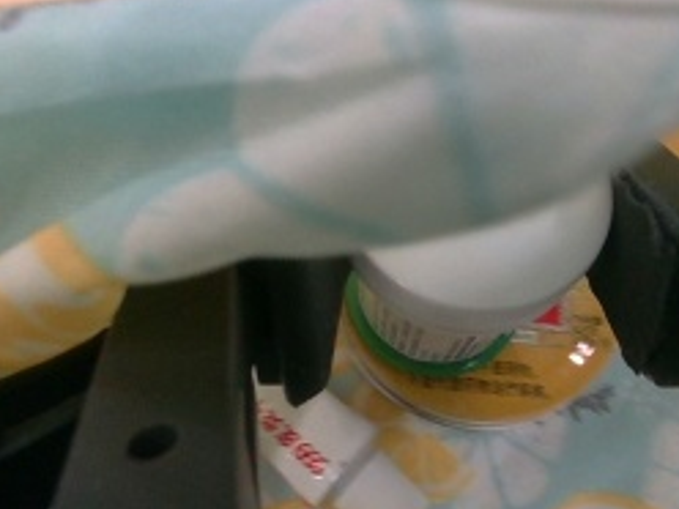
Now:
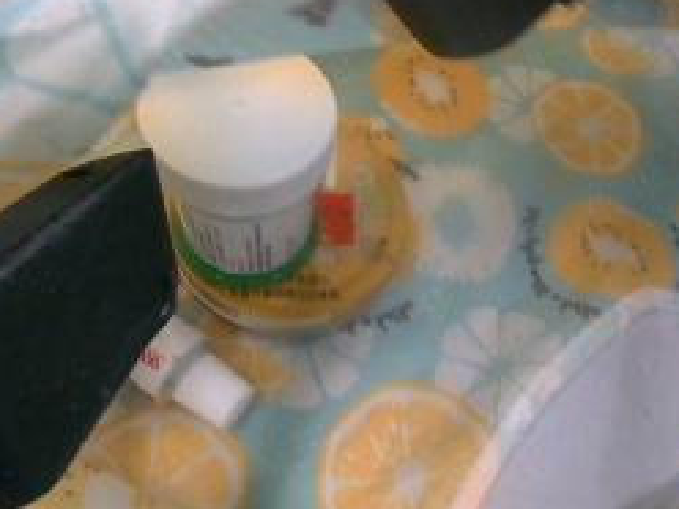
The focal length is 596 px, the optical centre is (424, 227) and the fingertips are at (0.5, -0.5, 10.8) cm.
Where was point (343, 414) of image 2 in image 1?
out of view
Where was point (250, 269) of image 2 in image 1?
[444, 359]
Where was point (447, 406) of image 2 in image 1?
out of view
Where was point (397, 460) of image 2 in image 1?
out of view
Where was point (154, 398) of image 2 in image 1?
[311, 503]
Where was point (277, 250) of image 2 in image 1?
[482, 344]
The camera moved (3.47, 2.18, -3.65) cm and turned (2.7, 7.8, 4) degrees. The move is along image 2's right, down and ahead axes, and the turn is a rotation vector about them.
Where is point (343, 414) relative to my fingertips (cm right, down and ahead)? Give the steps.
In image 1: out of view, so can't triangulate
Depth by eye ≈ 17.4 cm
Right of the camera = (x − centre x) × depth ÷ focal length = (343 − 424) × 17.4 ÷ 596 = -2.4 cm
Down from the camera = (y − centre y) × depth ÷ focal length = (414 − 227) × 17.4 ÷ 596 = 5.5 cm
Offset = (right, down, depth) − fingertips = (-2.4, 5.5, 17.4) − (0.5, -0.5, 10.8) = (-2.9, 6.0, 6.6) cm
Between the fingers? no
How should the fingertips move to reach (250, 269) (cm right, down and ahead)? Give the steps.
In image 1: (444, 359)
Lens distortion: small
Without the rotation = (444, 359) rotated by (-2.7, -7.8, -4) degrees = (373, 390)
Shift in x = 373 − 250 = 123 px
Pixels from centre = 373 − 424 = -51 px
Depth = (focal length × move right − pixels from centre × move ahead) ÷ shift = (596 × 3.47 − (-51) × (-3.65)) ÷ 123 = (2068.12 − 186.15) ÷ 123 = 1881.97 ÷ 123 = 15.3 cm
Right of the camera = (x − centre x) × depth ÷ focal length = (250 − 424) × 15.3 ÷ 596 = -4.5 cm
Down from the camera = (y − centre y) × depth ÷ focal length = (269 − 227) × 15.3 ÷ 596 = 1.1 cm
Offset = (right, down, depth) − fingertips = (-4.5, 1.1, 15.3) − (0.5, -0.5, 10.8) = (-5.0, 1.6, 4.5) cm
Between the fingers? no
